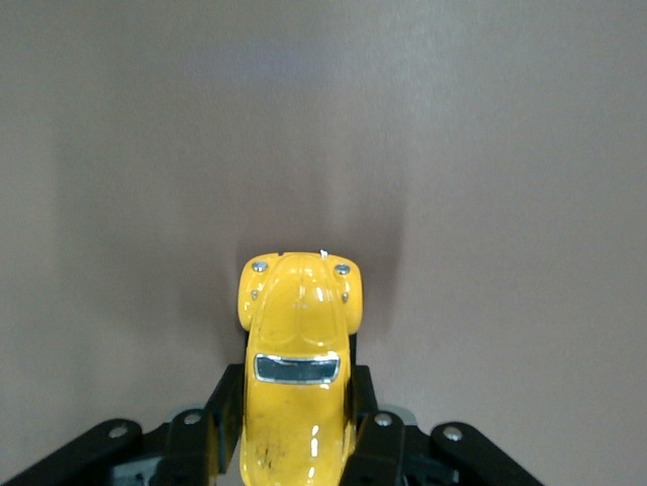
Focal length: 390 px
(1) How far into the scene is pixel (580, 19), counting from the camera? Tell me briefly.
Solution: The estimated depth of pixel (580, 19) from the camera is 6.1 inches.
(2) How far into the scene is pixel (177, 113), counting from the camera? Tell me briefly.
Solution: The estimated depth of pixel (177, 113) from the camera is 6.1 inches.
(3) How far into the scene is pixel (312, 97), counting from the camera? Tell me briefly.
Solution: The estimated depth of pixel (312, 97) from the camera is 6.2 inches.
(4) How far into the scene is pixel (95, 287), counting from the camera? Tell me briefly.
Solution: The estimated depth of pixel (95, 287) from the camera is 6.4 inches.
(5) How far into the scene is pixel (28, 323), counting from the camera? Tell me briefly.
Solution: The estimated depth of pixel (28, 323) from the camera is 6.4 inches.
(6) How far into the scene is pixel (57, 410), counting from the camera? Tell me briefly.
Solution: The estimated depth of pixel (57, 410) from the camera is 6.6 inches.
